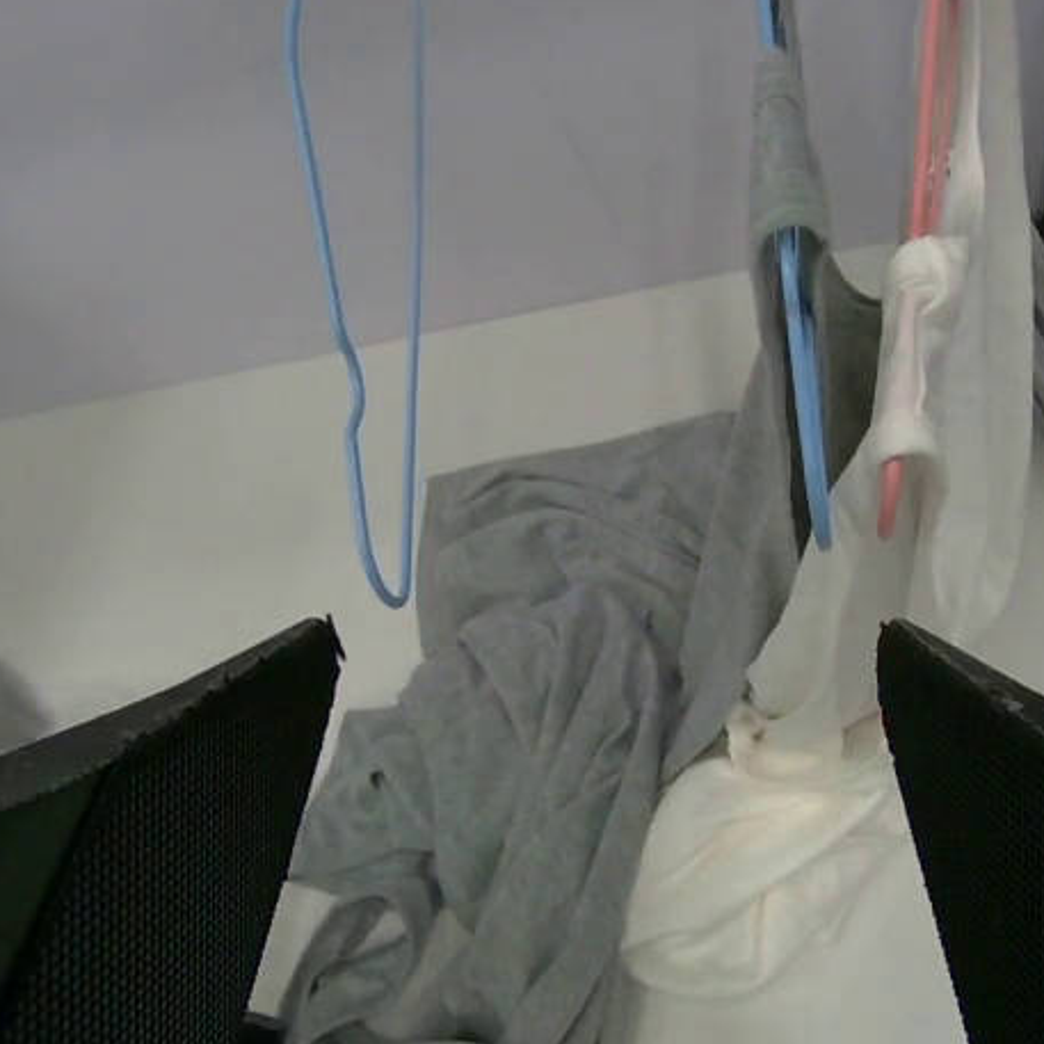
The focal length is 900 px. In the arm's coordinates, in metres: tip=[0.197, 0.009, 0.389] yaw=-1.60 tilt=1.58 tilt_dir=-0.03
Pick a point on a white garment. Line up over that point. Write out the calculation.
White garment: pixel (771, 837)
Spot straight below the gripper: (780, 1041)
Gap right in the picture: about 0.008 m
Gap up in the picture: about 0.080 m
Picture right, in the arm's axes = (cos(yaw), sin(yaw)) = (cos(-1.60), sin(-1.60)) = (-0.029, -1.000)
Picture up, in the arm's axes = (-sin(yaw), cos(yaw)) = (1.000, -0.029)
Move = gap right * picture right + gap up * picture up = 0.008 * (-0.029, -1.000) + 0.080 * (1.000, -0.029) = (0.080, -0.010) m
New position = tip + move = (0.197, 0.009) + (0.080, -0.010) = (0.277, -0.001) m
Length of the move = sqrt(0.080^2 + (-0.010)^2) = 0.081 m
Lined up before the move (within 0.02 m)? 0.081 >= 0.02, so no
